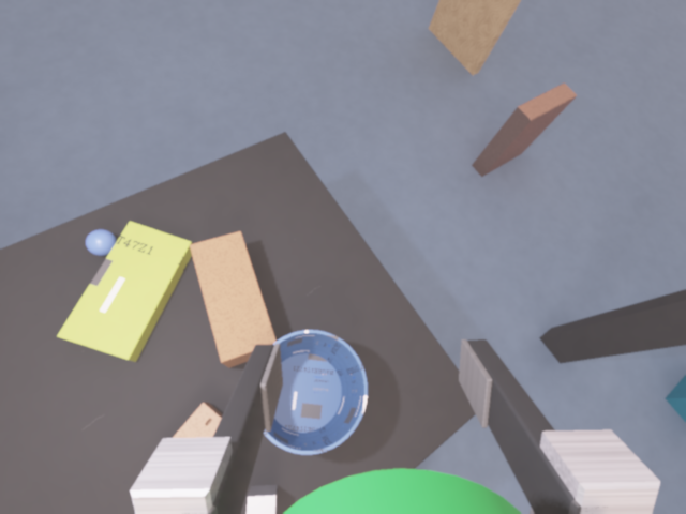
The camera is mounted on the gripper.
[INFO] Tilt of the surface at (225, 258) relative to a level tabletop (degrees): 0
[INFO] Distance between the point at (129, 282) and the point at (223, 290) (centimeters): 15
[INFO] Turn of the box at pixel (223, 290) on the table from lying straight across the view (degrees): 68
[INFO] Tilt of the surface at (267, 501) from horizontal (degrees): 1
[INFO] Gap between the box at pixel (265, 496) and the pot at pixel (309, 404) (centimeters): 5
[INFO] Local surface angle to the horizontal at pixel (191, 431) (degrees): 0
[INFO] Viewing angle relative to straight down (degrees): 24
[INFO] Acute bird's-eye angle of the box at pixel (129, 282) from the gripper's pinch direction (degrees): 72
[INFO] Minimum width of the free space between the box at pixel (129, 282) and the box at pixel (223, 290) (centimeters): 2
